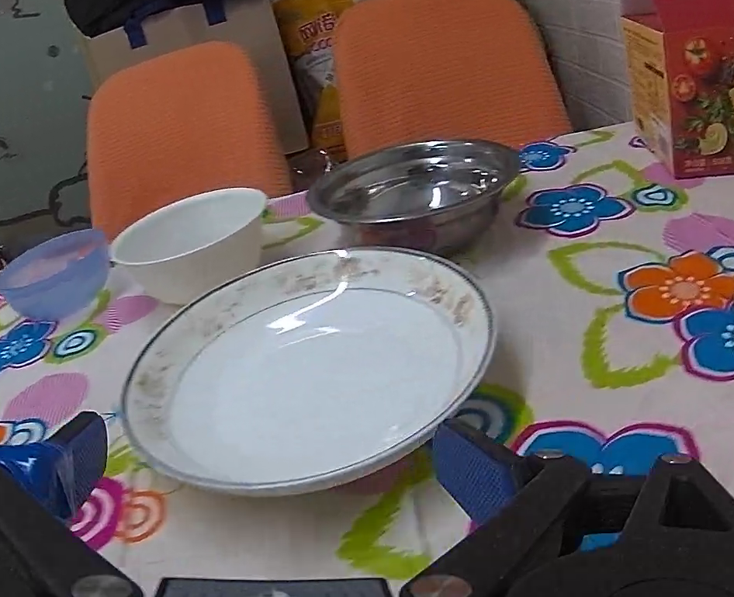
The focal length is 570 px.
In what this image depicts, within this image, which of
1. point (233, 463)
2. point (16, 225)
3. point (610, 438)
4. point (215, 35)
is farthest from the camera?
point (16, 225)

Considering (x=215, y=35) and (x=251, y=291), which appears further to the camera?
(x=215, y=35)

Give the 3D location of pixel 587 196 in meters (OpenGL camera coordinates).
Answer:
(0.162, 0.071, -0.396)

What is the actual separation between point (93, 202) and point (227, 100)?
308 millimetres

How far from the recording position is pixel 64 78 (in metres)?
1.315

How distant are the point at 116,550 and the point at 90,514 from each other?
0.030 metres

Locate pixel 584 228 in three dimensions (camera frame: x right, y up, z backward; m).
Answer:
(0.142, 0.044, -0.357)

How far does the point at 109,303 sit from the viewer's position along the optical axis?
409 millimetres

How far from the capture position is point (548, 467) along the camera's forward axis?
0.306 ft

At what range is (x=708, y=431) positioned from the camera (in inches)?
7.83

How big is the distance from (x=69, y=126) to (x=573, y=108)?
4.238ft

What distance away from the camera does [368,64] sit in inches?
34.94

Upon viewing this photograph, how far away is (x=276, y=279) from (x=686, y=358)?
225 millimetres

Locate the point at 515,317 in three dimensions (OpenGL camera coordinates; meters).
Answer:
(0.077, -0.010, -0.295)

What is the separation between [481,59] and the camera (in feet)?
2.915

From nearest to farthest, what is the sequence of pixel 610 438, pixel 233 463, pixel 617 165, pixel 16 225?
pixel 610 438
pixel 233 463
pixel 617 165
pixel 16 225

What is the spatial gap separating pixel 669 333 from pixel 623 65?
803mm

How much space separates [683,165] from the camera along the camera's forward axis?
1.248ft

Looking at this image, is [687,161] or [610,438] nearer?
[610,438]

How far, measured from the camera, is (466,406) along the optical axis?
0.248m

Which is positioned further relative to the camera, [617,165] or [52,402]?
[617,165]

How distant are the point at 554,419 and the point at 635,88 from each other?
35.6 cm

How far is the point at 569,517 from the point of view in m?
0.082
